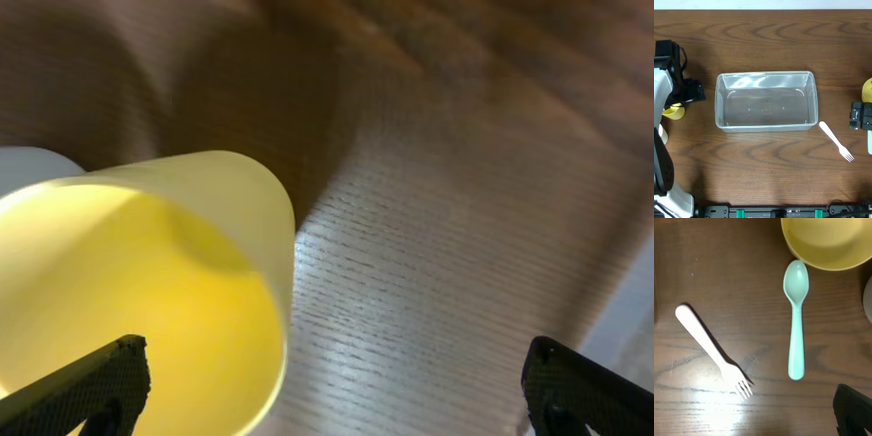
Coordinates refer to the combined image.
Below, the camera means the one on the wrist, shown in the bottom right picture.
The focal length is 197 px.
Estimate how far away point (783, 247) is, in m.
0.260
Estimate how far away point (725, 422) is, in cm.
29.6
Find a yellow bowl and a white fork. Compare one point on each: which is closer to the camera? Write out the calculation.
Yellow bowl: pixel (835, 239), depth ≈ 25.2 cm
White fork: pixel (711, 347), depth ≈ 27.8 cm
Comparison: 25.2 < 27.8
Closer to the camera: yellow bowl
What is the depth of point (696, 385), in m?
0.292
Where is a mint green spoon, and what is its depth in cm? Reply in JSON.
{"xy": [796, 318], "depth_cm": 26.3}
